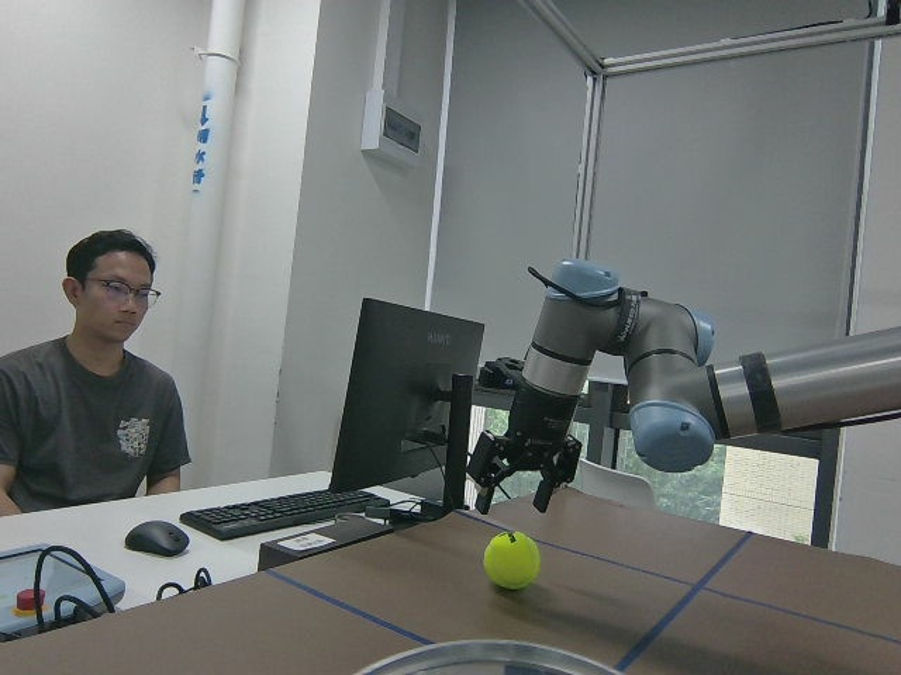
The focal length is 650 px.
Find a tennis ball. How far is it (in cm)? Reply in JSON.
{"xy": [510, 558], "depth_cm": 77.1}
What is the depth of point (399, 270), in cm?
287.9
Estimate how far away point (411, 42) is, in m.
2.82
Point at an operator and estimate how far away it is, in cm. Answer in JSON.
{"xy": [100, 380], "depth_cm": 154.9}
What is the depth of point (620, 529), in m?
1.11
